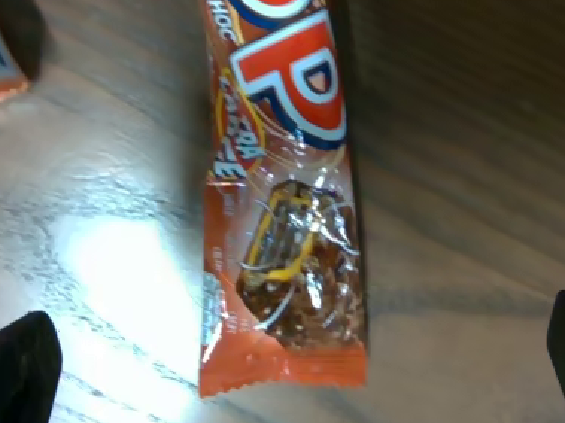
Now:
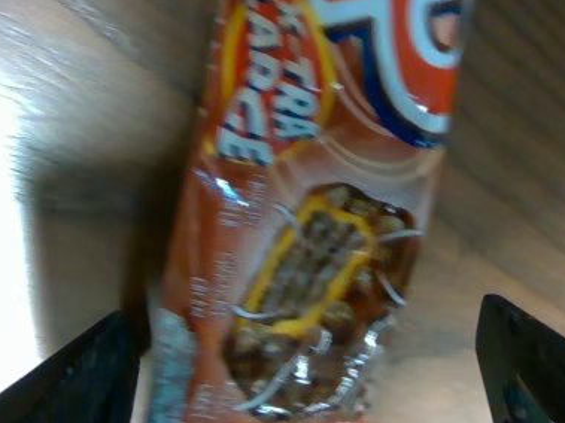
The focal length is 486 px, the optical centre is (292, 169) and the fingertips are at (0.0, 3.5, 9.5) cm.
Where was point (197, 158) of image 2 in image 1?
[206, 179]
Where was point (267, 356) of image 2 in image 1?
[268, 293]
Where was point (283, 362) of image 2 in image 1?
[281, 297]
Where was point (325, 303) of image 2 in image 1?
[301, 257]
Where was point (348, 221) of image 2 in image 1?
[301, 203]
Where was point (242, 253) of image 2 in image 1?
[240, 230]
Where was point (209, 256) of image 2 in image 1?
[221, 234]
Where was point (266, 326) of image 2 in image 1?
[263, 274]
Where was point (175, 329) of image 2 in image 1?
[210, 281]
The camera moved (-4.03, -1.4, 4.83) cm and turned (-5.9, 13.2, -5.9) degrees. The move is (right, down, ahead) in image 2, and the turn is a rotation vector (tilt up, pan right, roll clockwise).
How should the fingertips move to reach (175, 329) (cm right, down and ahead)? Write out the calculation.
Same point in image 1: (210, 281)
Lens distortion: small
With the camera's turn undone = (210, 281) rotated by (5.9, -13.2, 5.9) degrees = (81, 220)
Parallax in y = 220 - 329 = -109 px
Pixels from centre = 220 - 169 = 51 px
Depth = (focal length × move down - pixels from centre × move ahead) / parallax = (486 × (-1.4) - 51 × 4.83) / (-109) = (-680.4 - 246.33) / (-109) = -926.73 / (-109) = 8.5 cm
Right of the camera = (x - centre x) × depth / focal length = (175 - 292) × 8.5 / 486 = -2.0 cm
Down from the camera = (y - centre y) × depth / focal length = (329 - 169) × 8.5 / 486 = 2.8 cm
Offset = (right, down, depth) - fingertips = (-2.0, 2.8, 8.5) - (0.0, 3.5, 9.5) = (-2.0, -0.7, -1.0) cm
Between the fingers? maybe
